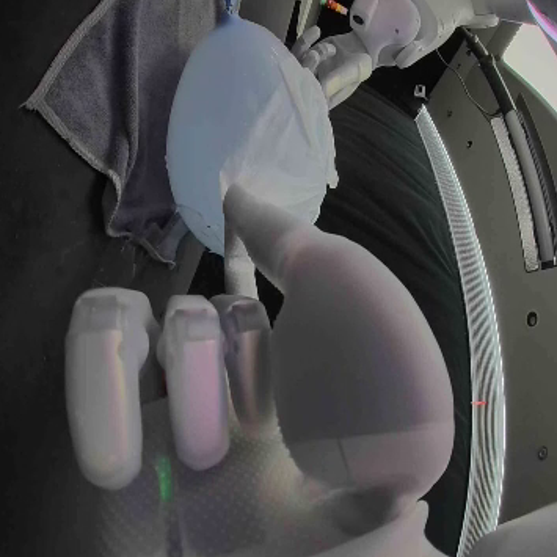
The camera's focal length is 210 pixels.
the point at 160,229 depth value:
0.21 m.
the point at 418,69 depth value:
1.55 m.
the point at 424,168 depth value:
1.56 m.
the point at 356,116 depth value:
1.42 m.
